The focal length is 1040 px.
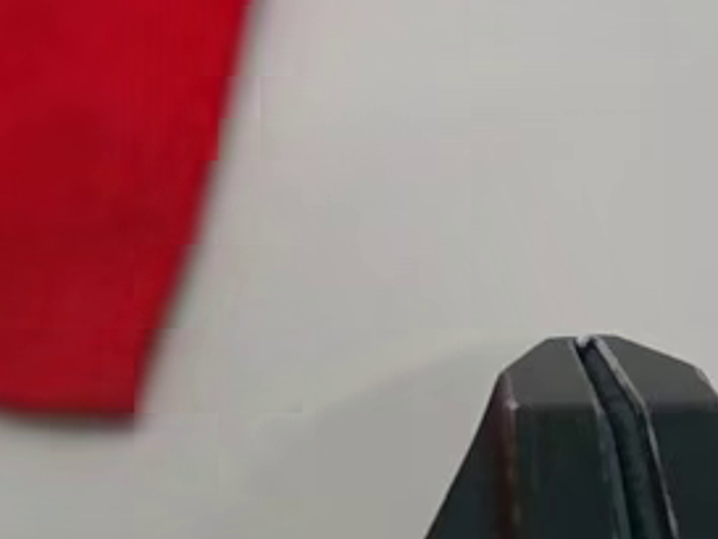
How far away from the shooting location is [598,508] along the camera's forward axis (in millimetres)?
64

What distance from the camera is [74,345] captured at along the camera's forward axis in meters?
0.137

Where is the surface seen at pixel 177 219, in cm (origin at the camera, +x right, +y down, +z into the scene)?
(-2.4, -0.7, 14.3)

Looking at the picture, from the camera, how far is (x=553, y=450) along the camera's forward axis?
0.068 metres

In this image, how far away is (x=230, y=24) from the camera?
162 mm

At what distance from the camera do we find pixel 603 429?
69 millimetres

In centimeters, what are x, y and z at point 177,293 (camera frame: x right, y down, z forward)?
(-2.3, 0.3, 13.8)

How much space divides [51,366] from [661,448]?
91 mm

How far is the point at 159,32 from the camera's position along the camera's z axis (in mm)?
165

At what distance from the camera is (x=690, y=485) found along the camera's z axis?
0.064 m

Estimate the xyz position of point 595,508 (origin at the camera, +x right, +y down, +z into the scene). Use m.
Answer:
(0.015, 0.015, 0.064)

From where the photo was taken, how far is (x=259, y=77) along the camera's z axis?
0.159 metres

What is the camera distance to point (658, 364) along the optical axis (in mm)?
79

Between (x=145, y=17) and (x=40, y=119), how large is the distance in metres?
0.024
